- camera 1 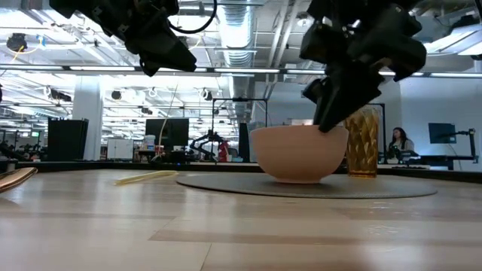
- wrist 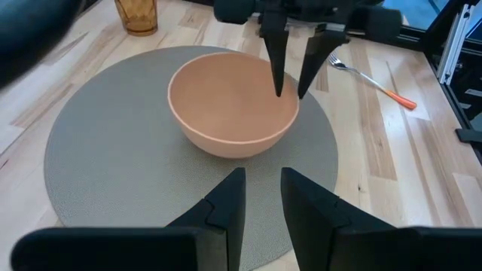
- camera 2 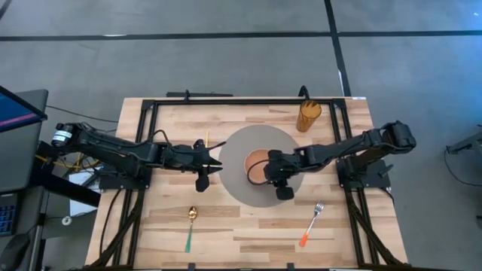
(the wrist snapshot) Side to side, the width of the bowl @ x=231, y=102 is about 0.146 metres.
